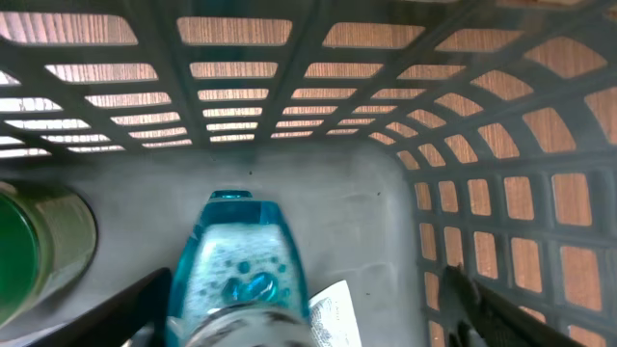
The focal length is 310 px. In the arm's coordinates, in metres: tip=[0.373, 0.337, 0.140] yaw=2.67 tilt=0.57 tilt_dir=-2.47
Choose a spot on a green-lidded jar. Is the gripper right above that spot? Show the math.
Green-lidded jar: pixel (48, 226)
Where the gripper would land: (261, 233)
Gap right in the picture: about -0.100 m
Gap up in the picture: about 0.011 m
Picture right, in the arm's axes = (cos(yaw), sin(yaw)) = (cos(2.67), sin(2.67)) = (-0.891, 0.454)
Picture up, in the arm's axes = (-sin(yaw), cos(yaw)) = (-0.454, -0.891)
Move = gap right * picture right + gap up * picture up = -0.100 * (-0.891, 0.454) + 0.011 * (-0.454, -0.891) = (0.084, -0.055) m
Goal = tip + move = (0.373, 0.337) + (0.084, -0.055) = (0.457, 0.282) m
Length of the move = sqrt(0.084^2 + (-0.055)^2) = 0.100 m
Lined up (within 0.02 m)? 0.100 >= 0.02, so no
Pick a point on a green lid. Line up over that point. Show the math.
Green lid: pixel (17, 236)
Where the gripper would land: (261, 233)
Gap right in the picture: about -0.100 m
Gap up in the picture: about 0.009 m
Picture right, in the arm's axes = (cos(yaw), sin(yaw)) = (cos(2.67), sin(2.67)) = (-0.891, 0.454)
Picture up, in the arm's axes = (-sin(yaw), cos(yaw)) = (-0.454, -0.891)
Move = gap right * picture right + gap up * picture up = -0.100 * (-0.891, 0.454) + 0.009 * (-0.454, -0.891) = (0.085, -0.053) m
Goal = tip + move = (0.373, 0.337) + (0.085, -0.053) = (0.458, 0.284) m
Length of the move = sqrt(0.085^2 + (-0.053)^2) = 0.100 m
Lined up before the move (within 0.02 m)? 0.100 >= 0.02, so no
